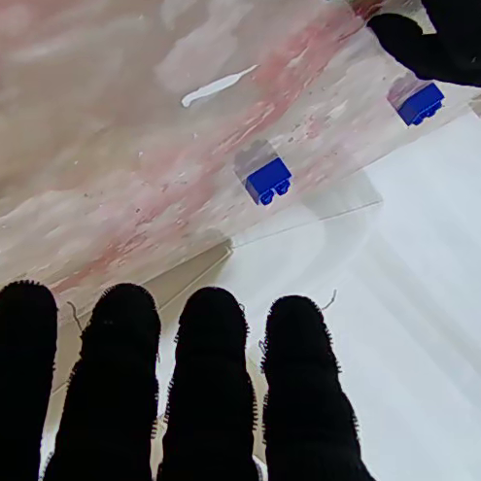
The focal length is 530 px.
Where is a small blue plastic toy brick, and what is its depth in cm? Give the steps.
Location: (421, 106)
Opposite edges: (402, 118), (441, 92)
Apparent size = sqrt((441 - 402)**2 + (118 - 92)**2) = 47 px
Physical size ~ 4.3 cm
Depth = focal length * physical size / apparent size = 530 * 4.3 / 47 = 48.5 cm
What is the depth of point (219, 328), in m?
0.119
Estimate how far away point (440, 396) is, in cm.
65.6
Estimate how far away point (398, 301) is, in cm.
70.1
